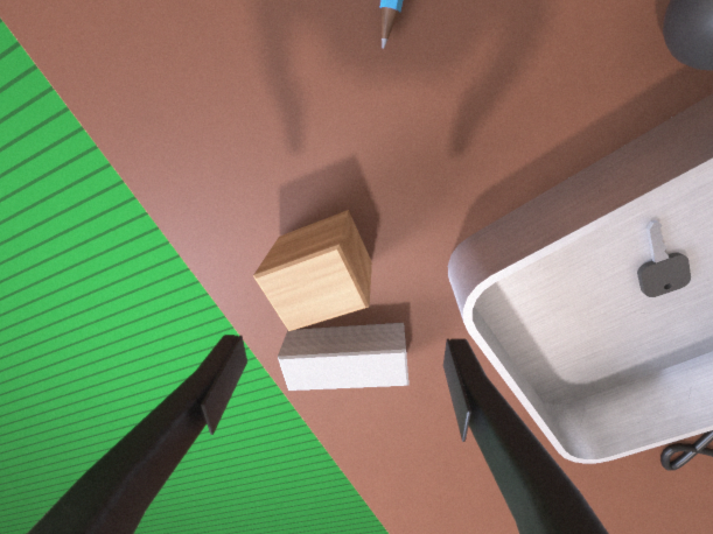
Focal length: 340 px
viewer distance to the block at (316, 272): 15 centimetres
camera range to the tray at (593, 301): 20 centimetres
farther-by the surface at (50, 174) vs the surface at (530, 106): 94 centimetres
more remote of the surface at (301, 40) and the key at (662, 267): the key at (662, 267)
